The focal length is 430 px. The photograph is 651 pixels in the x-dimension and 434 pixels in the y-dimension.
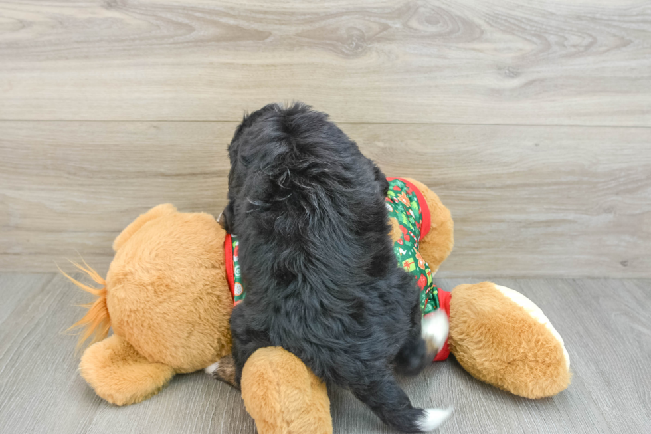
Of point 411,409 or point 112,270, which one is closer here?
point 411,409

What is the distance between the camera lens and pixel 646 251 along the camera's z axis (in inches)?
40.1

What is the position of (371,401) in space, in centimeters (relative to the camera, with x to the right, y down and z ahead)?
(6, 24, 56)

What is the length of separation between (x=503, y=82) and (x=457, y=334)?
502mm

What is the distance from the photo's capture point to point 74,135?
0.89 metres

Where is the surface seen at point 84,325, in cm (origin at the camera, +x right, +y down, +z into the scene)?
(-47, 21, 84)

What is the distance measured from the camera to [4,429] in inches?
25.5

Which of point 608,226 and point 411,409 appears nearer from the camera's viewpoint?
point 411,409

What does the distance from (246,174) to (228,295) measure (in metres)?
0.22

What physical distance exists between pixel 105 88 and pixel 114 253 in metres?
0.37

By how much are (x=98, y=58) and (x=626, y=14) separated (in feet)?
3.34

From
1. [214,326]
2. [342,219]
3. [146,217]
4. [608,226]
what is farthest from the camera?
[608,226]

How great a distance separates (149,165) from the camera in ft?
3.00

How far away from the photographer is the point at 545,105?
2.89 ft

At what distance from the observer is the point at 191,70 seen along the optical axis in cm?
84

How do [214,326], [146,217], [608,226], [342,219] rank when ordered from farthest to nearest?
[608,226] > [146,217] > [214,326] > [342,219]

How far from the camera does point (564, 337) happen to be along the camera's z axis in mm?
847

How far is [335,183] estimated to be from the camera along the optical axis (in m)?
0.57

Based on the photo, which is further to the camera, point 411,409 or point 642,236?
point 642,236

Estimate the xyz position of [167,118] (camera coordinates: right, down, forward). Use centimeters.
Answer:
(-32, -20, 88)

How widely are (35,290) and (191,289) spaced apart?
52 centimetres

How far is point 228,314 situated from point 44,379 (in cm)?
34

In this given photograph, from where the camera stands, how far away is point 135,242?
732mm
